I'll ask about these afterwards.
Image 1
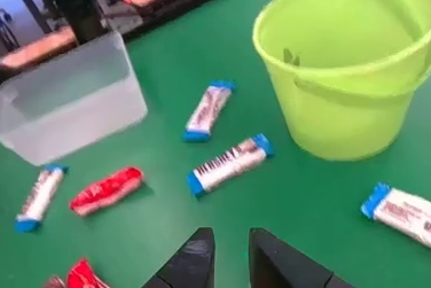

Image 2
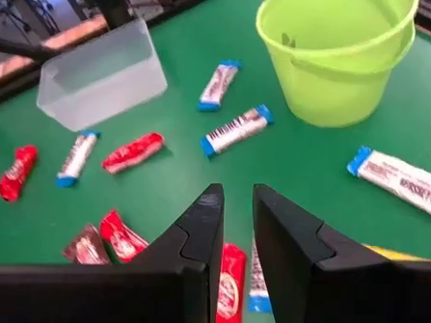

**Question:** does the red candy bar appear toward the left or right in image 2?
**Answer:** Left

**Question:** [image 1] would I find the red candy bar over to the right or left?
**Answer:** Left

